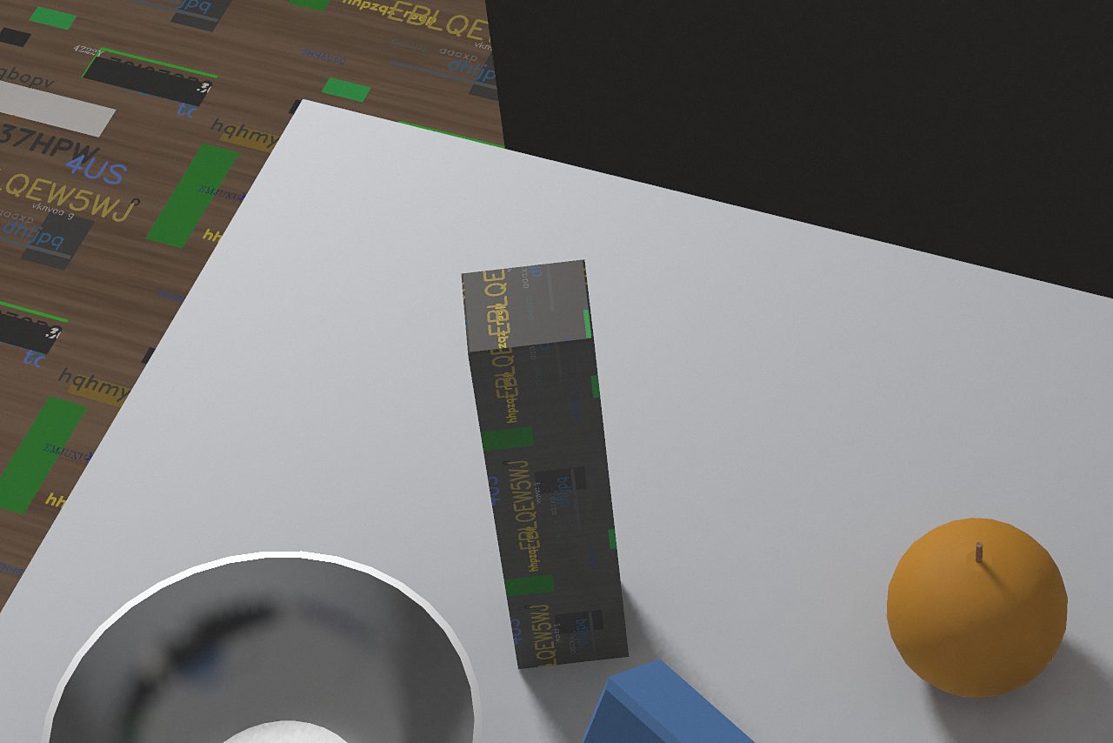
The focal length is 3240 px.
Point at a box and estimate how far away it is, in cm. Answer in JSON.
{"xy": [546, 460], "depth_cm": 116.3}
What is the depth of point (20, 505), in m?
2.213
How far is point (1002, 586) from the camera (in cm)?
120.1
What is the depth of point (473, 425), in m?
1.344
